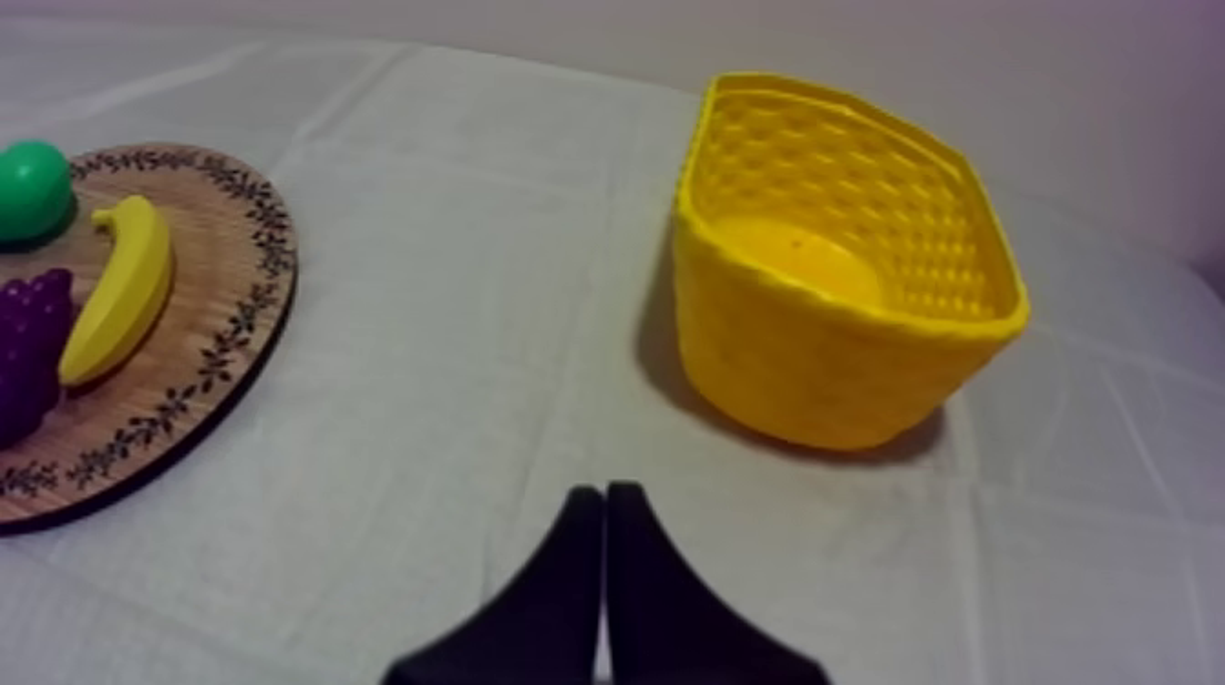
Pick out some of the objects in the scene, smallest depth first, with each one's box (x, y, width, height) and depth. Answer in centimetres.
1. purple toy grapes: [0, 268, 73, 180]; 25.8 cm
2. yellow toy banana: [58, 195, 115, 191]; 29.2 cm
3. round wooden board: [0, 144, 297, 390]; 32.9 cm
4. yellow plastic basket: [673, 73, 357, 377]; 46.8 cm

